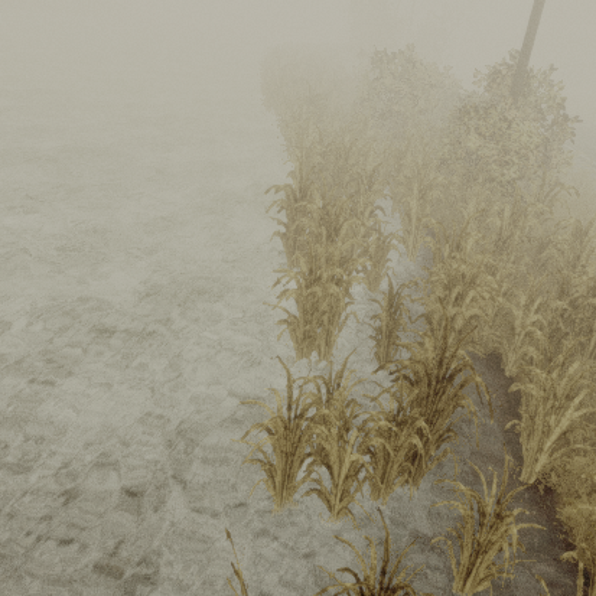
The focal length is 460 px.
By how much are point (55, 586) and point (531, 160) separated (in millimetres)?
10646

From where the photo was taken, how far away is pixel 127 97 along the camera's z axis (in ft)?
61.4

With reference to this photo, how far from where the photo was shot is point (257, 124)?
17.7 m

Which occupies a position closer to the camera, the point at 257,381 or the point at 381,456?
the point at 381,456

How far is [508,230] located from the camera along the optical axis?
7.36 meters

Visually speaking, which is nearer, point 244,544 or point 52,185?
point 244,544

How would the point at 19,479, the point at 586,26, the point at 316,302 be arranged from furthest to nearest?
the point at 586,26 > the point at 316,302 > the point at 19,479

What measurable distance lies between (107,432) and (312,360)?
249 cm

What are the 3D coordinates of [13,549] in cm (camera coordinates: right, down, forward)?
(-218, 191, 411)

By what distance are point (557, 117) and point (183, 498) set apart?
12134mm

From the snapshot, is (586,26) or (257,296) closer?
(257,296)

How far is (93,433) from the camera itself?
5.06m

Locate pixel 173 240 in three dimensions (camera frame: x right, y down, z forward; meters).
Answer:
(-2.26, -1.11, 8.73)

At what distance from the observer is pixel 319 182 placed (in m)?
10.3

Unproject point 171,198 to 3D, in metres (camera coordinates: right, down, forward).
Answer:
(-2.78, -2.25, 10.38)

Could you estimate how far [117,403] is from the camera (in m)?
5.42

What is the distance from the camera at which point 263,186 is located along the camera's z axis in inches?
465

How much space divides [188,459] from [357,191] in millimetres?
5601

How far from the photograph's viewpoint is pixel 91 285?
7228mm

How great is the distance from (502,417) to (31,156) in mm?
11652

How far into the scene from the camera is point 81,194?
994 centimetres

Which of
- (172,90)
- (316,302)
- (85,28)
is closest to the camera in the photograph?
(316,302)
